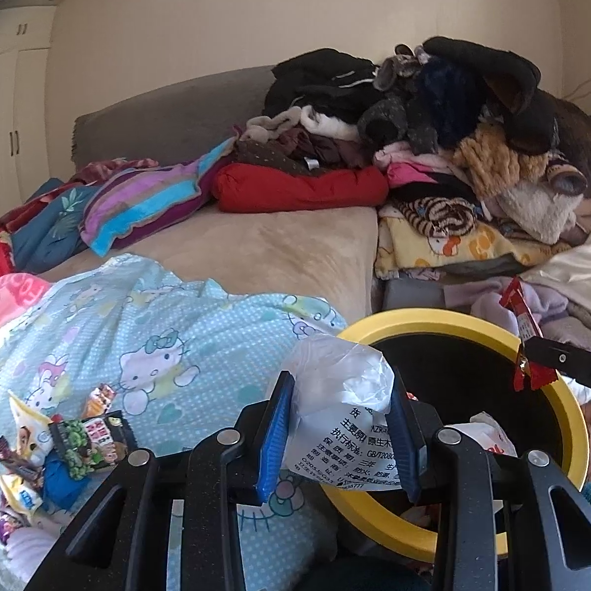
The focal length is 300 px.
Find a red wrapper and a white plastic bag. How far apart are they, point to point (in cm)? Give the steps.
Red wrapper: pixel (511, 300), depth ≈ 23.7 cm
White plastic bag: pixel (339, 438), depth ≈ 10.6 cm
Gap across the image ≈ 16.5 cm
Depth gap = 23.7 - 10.6 = 13.1 cm
Total distance = sqrt(gap across the image^2 + depth gap^2) = sqrt(16.5^2 + 13.1^2) = 21.1 cm
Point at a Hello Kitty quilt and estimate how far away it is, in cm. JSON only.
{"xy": [186, 353], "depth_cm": 31.0}
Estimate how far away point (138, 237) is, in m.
0.643
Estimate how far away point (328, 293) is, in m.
0.476
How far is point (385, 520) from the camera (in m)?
0.148
